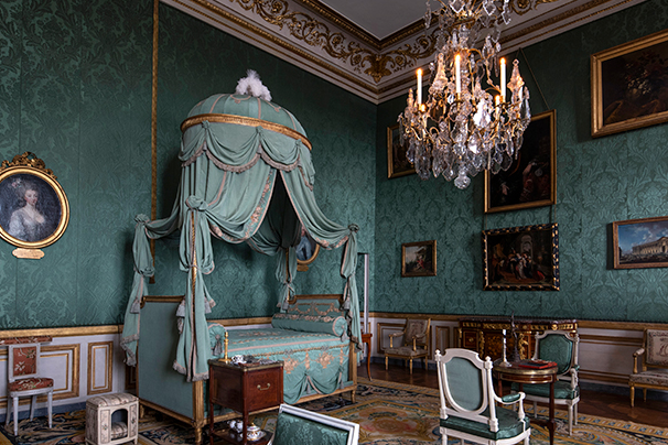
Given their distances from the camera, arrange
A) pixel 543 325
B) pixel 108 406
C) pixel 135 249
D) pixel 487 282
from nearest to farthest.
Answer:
pixel 108 406 → pixel 135 249 → pixel 543 325 → pixel 487 282

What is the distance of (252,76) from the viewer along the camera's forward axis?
6.07 meters

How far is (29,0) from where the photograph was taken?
19.7 ft

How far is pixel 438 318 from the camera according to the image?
29.2 feet

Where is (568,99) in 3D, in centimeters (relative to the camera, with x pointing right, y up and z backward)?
(377, 198, -761)

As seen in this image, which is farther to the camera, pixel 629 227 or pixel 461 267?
pixel 461 267

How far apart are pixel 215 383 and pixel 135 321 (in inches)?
61.4

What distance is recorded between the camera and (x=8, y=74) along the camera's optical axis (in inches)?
228

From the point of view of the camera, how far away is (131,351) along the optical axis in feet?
18.7

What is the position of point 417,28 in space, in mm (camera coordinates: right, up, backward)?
(1599, 3720, -9184)

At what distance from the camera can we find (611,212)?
6.94 metres

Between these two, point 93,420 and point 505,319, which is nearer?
point 93,420

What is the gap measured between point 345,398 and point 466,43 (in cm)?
465

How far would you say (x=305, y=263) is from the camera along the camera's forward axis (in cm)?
882

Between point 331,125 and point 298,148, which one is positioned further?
point 331,125

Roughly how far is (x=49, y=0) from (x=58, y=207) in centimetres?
258

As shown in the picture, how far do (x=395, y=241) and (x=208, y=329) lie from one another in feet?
18.5

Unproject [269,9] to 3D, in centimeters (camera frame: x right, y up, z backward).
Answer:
(-111, 369, -840)

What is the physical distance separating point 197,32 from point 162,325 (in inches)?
185

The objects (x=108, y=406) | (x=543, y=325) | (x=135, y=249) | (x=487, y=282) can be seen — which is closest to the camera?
(x=108, y=406)

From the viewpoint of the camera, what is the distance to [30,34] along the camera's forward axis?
5978 millimetres

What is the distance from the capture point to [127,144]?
264 inches

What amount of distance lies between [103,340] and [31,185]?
2091 mm
